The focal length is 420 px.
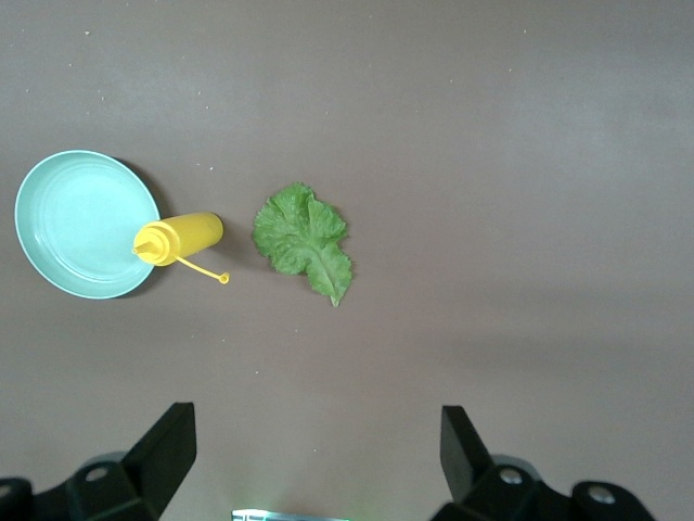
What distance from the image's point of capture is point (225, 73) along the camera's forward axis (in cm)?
53.0

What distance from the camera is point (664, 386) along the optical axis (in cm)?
58.5

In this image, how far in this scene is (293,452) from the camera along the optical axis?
0.64 metres

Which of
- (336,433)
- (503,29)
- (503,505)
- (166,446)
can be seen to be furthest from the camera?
(336,433)

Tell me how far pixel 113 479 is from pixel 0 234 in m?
0.66

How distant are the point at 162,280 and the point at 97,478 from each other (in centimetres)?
52.8

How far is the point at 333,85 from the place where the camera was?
0.53 meters

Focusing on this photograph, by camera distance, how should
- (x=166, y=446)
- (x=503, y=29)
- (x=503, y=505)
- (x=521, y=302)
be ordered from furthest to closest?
(x=521, y=302) → (x=503, y=29) → (x=166, y=446) → (x=503, y=505)

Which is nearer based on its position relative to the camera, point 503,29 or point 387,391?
point 503,29

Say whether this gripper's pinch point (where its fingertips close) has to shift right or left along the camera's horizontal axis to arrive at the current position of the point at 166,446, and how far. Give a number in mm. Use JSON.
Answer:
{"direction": "left", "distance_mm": 45}

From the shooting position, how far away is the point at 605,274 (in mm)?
558

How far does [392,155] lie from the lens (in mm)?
541

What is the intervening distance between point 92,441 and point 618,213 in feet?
2.73

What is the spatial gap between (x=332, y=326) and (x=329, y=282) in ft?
0.22

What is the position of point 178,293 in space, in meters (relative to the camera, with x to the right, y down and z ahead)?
(-0.243, 0.044, 0.593)

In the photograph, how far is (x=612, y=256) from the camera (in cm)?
55.3

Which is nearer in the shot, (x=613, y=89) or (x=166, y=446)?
(x=166, y=446)

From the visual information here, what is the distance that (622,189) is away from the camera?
0.54 m

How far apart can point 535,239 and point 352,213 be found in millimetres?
243

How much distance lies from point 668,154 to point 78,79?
76.1cm

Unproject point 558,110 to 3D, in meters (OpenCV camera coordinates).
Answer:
(0.261, -0.190, 0.520)

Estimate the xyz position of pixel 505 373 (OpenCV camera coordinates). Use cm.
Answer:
(22.1, 15.8, 59.2)

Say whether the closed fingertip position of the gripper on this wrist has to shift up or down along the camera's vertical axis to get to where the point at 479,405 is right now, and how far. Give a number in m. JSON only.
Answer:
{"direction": "down", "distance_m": 0.147}

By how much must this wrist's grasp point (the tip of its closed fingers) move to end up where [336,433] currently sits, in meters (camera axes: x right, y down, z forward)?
(-0.009, 0.196, 0.462)

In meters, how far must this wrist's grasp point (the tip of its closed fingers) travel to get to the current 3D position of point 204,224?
0.41

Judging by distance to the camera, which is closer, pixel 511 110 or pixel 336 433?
pixel 511 110

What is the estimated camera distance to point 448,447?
137 mm
